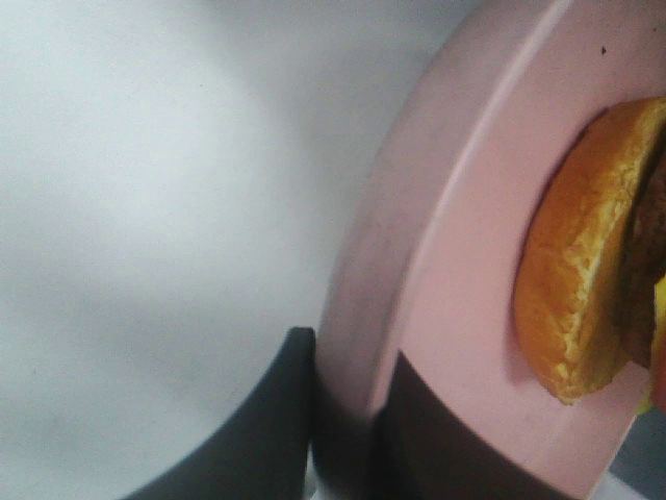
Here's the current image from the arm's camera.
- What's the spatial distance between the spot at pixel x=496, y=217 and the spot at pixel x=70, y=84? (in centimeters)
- Somewhere around 16 cm.
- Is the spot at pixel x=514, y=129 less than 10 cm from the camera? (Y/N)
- N
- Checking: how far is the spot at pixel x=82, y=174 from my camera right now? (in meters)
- 0.20 m or so.
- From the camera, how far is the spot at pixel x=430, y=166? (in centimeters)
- The camera is 8 cm from the spot at pixel x=430, y=166.
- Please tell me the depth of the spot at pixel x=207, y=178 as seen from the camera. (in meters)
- It's roughly 0.22 m from the lens.
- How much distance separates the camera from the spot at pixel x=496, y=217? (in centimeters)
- Estimated at 14 cm.
